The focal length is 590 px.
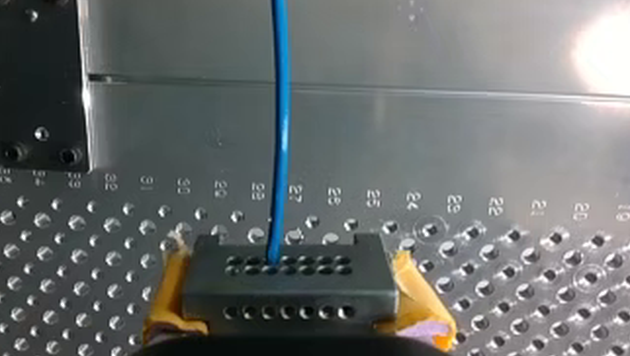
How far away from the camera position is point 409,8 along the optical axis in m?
0.28

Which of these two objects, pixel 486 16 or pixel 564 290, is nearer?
pixel 486 16

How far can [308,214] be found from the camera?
307 mm

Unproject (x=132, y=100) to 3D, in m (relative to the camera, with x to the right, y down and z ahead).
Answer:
(-0.094, -0.040, 0.297)

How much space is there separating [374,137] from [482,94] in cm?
5.4

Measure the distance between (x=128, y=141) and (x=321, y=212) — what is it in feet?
0.35

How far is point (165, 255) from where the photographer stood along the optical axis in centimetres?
31.8

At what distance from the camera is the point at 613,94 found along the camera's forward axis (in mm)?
282

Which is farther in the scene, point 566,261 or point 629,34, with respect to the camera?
point 566,261

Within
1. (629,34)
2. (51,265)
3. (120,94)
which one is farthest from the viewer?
(51,265)

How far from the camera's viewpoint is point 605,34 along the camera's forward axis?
275 millimetres

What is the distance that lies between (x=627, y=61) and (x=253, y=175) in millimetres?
182

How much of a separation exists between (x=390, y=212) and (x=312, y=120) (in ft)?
0.20

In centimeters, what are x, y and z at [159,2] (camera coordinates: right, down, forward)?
(-7.5, -8.5, 28.4)

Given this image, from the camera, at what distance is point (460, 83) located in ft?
0.93

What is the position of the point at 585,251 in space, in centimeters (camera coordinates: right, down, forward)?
(13.4, 3.7, 30.2)

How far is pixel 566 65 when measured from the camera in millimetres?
280

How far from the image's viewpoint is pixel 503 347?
31.9 cm

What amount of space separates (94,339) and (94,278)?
0.128 ft

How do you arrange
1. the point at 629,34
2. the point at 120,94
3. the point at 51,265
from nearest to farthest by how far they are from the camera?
the point at 629,34, the point at 120,94, the point at 51,265

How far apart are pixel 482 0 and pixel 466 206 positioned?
0.10 m

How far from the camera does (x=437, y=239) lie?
306mm
